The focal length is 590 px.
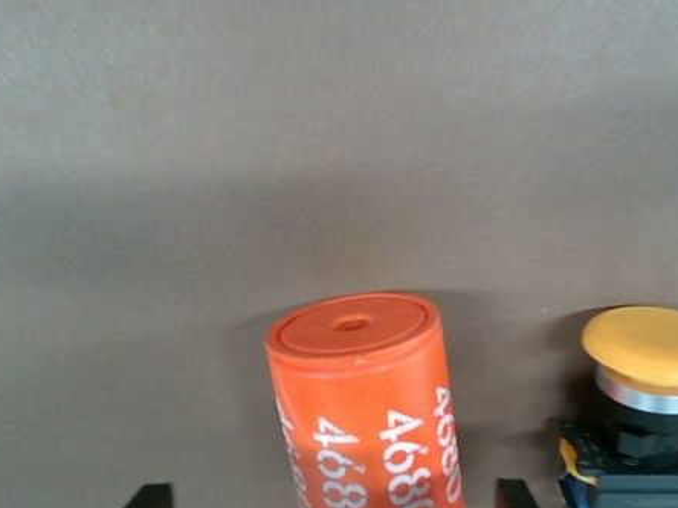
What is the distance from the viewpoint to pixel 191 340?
0.595 feet

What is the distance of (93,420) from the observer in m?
0.191

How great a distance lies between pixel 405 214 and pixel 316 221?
0.99 inches

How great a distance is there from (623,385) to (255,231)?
4.26 inches

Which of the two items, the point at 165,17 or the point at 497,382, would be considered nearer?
the point at 165,17

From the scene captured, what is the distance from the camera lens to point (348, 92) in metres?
0.159

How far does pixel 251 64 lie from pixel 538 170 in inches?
3.24

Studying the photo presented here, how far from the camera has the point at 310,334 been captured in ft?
0.503

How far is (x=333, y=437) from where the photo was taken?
0.466 ft

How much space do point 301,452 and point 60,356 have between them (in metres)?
0.086

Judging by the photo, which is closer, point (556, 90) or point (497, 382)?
point (556, 90)

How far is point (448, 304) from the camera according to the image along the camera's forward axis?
17.3 centimetres

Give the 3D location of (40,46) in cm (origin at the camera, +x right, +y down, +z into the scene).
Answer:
(-7.9, -5.5, 16.2)

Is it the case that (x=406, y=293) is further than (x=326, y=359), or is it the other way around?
(x=406, y=293)

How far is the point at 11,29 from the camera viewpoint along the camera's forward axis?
16.2cm

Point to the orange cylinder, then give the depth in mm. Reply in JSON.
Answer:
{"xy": [370, 466], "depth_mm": 142}

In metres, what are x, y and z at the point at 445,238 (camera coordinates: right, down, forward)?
(0.030, -0.004, 0.168)

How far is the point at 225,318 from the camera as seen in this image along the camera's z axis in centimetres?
17.9
